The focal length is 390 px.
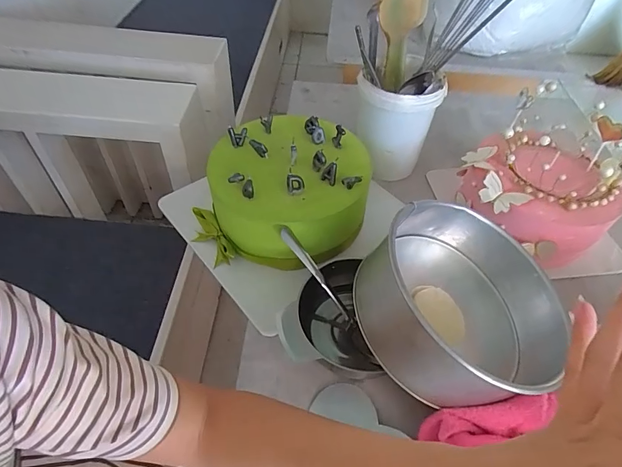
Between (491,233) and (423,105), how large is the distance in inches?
7.20

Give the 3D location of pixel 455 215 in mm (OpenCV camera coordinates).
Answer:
(152, -19, 409)

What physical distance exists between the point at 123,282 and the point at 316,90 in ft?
1.644

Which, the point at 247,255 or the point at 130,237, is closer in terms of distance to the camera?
the point at 247,255

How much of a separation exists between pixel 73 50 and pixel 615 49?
7.594 ft

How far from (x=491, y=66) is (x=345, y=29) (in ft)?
1.415

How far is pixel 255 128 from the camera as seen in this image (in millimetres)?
507

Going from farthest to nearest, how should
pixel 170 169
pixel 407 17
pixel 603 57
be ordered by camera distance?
pixel 603 57 → pixel 170 169 → pixel 407 17

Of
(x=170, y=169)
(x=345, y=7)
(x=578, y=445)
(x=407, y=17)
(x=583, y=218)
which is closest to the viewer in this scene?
(x=578, y=445)

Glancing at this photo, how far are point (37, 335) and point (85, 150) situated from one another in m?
0.923

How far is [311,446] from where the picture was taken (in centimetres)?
24.2

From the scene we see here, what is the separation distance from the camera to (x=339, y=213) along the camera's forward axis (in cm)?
42.6

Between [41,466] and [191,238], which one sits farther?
[191,238]

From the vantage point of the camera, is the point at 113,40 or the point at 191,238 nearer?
the point at 191,238

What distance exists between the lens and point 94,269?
693 millimetres

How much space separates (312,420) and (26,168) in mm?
688

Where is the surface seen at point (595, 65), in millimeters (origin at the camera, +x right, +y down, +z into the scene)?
(1377, -814, 1876)

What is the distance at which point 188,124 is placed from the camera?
804mm

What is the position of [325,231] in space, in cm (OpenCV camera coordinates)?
(1.6, -0.3, 43.0)

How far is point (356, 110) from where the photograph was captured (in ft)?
2.213

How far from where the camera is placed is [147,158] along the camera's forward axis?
914 millimetres

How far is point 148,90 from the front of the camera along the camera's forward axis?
0.654 m

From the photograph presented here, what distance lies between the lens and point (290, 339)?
0.366 m
